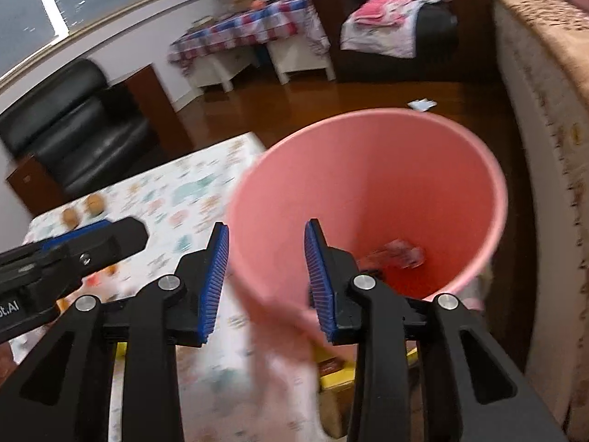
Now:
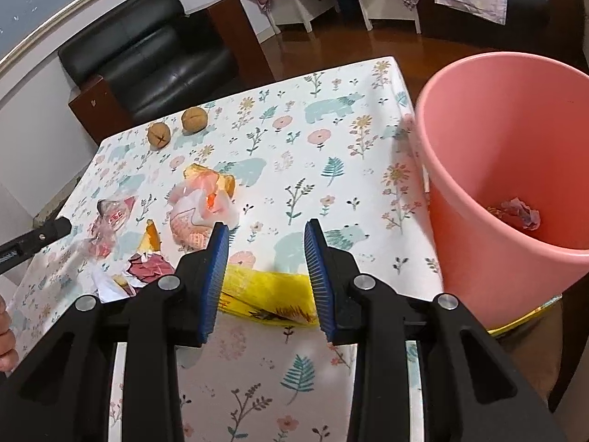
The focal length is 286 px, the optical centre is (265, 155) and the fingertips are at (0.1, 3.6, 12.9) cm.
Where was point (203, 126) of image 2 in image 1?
[102, 210]
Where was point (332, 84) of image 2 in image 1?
[196, 167]
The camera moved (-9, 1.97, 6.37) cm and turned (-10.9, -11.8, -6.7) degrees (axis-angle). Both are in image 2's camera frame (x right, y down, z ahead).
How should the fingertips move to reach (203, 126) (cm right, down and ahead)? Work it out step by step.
In image 1: (102, 210)
Lens distortion: too large to triangulate
Depth by eye: about 37.3 cm
Right of the camera: about -8.3 cm
Down from the camera: about -3.9 cm
From the fingertips = (right, down, depth) - fingertips = (-8.3, -3.9, 37.3) - (0.1, 3.6, 12.9) = (-8.4, -7.5, 24.4) cm
Is that point where the fingertips would close? no
